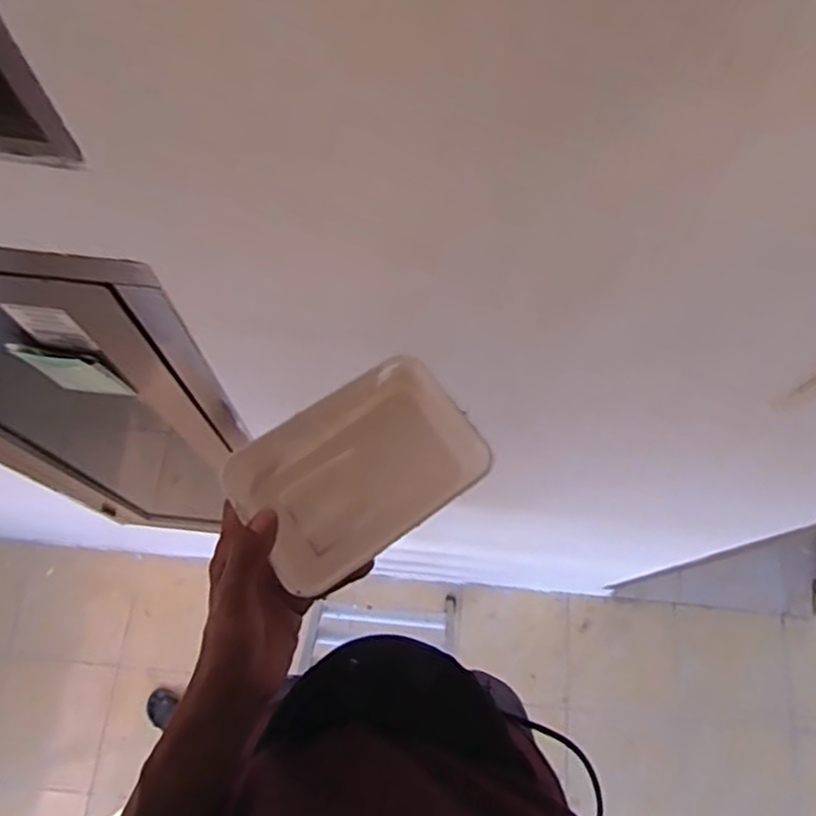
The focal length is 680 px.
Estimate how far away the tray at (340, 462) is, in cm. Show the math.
Edges: (270, 561), (468, 418)
Real span ≈ 17.7 cm
Apparent span = √((468 - 270)² + (561 - 418)²) = 244 px
Distance from the camera = focal length · real span / apparent span = 680 · 17.7 / 244 = 49.3 cm
